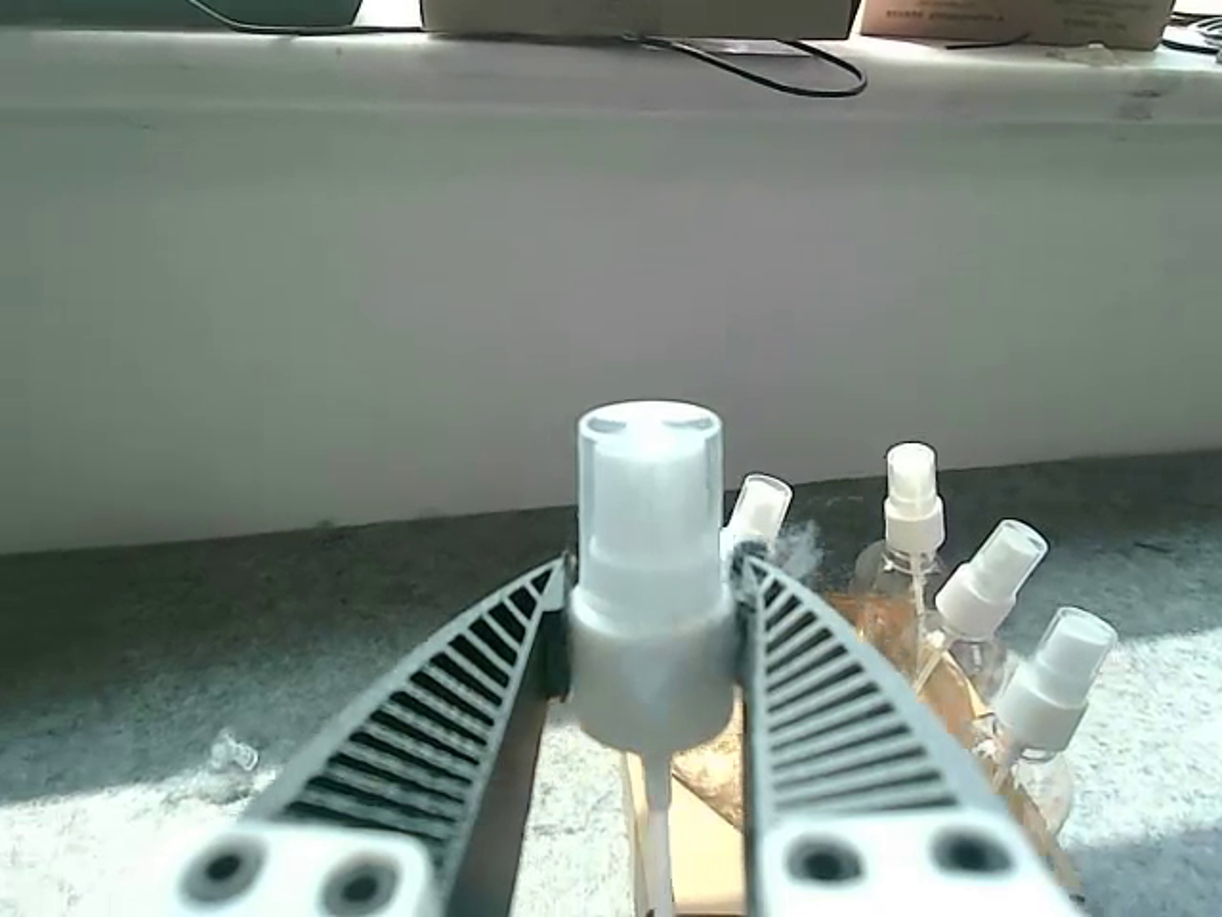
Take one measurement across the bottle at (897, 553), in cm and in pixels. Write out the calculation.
True span ~ 3.1 cm
Opposite edges: (869, 545), (944, 567)
Span in the image = sqrt((944 - 869)**2 + (567 - 545)**2) = 78 px
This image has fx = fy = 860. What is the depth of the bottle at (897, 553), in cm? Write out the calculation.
Distance = focal length * true span / span in the image = 860 * 3.1 / 78 = 34.2 cm
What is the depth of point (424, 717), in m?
0.10
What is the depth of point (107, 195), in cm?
39.0
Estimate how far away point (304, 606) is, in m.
0.46
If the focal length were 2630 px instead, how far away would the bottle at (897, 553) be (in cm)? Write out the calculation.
Distance = focal length * true span / span in the image = 2630 * 3.1 / 78 = 104.5 cm
